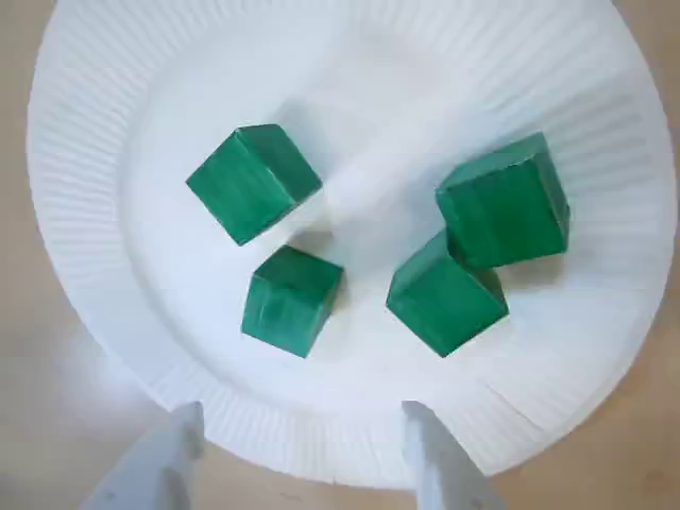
From the viewpoint of this photo, the spot at pixel (510, 134) is 10.1 cm away.
From the look of it, the spot at pixel (412, 205) is 11.6 cm from the camera.
Relative to the camera, the spot at pixel (166, 118) sits at a depth of 12.5 cm.
The range from the camera to the spot at pixel (389, 164) is 11.4 cm.
The distance between the lens and the spot at pixel (305, 140) is 11.6 cm.
Measured in 3D, the distance from the spot at pixel (305, 140) to the spot at pixel (412, 205) is 4.0 cm.
From the look of it, the spot at pixel (315, 75) is 10.9 cm from the camera.
